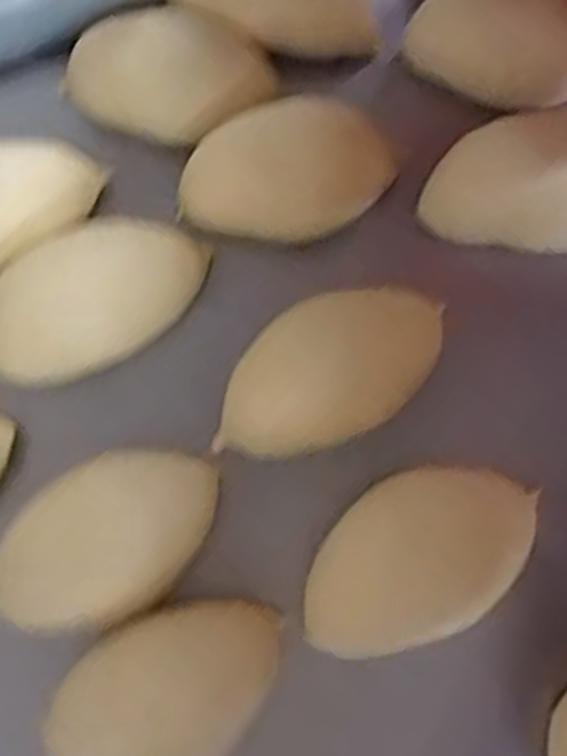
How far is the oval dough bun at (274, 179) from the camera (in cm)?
53.0
